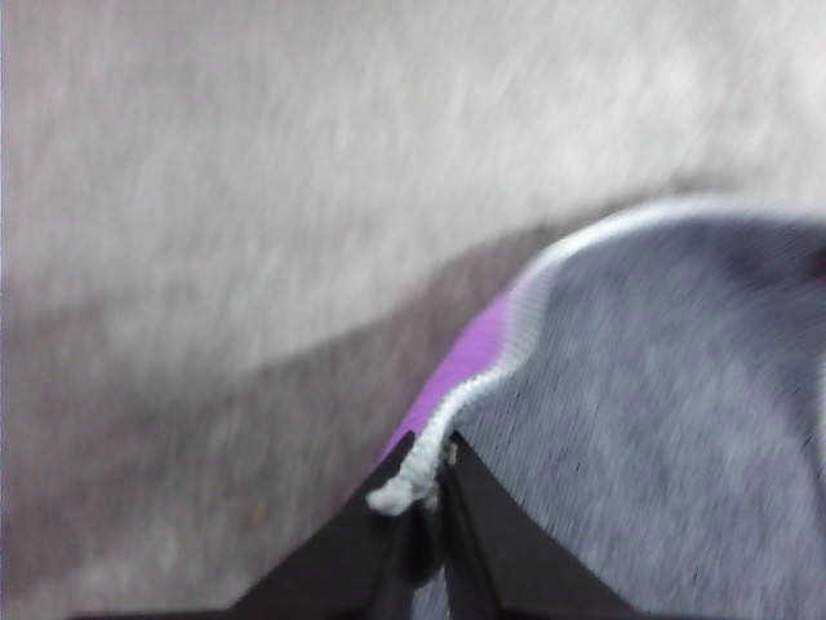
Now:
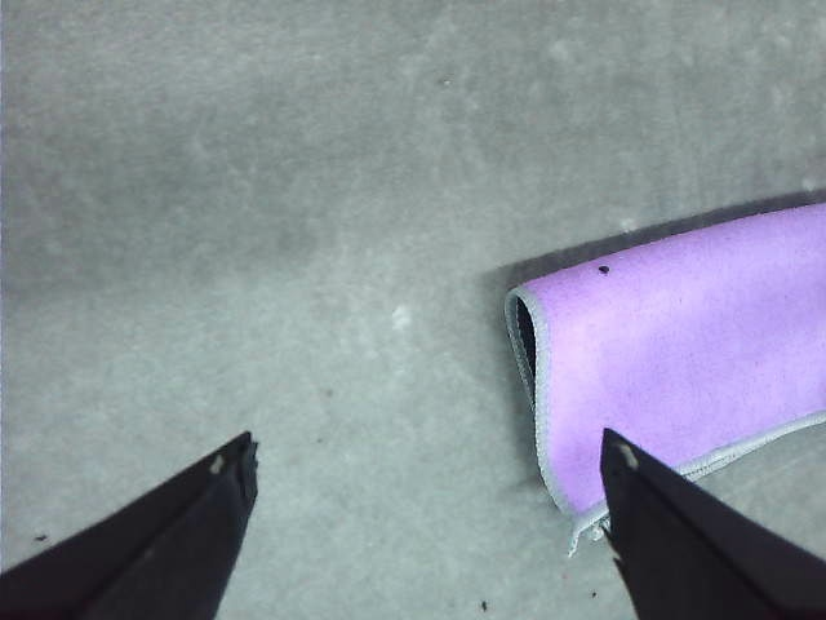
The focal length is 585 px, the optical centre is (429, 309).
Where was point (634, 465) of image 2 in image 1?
on the gripper
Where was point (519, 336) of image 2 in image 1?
out of view
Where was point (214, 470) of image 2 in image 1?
on the gripper
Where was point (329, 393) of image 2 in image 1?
out of view
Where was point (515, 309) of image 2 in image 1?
out of view
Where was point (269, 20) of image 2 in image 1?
out of view
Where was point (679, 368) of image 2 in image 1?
out of view
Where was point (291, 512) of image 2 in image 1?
out of view
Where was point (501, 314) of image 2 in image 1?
out of view
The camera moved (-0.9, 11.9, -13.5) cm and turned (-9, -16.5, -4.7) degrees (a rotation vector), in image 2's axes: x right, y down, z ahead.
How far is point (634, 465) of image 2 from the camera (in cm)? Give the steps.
In image 1: it moves with the camera, so can't triangulate
Estimated depth: about 10.8 cm
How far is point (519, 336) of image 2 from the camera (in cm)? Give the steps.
In image 1: out of view, so can't triangulate
Estimated depth: about 27.2 cm
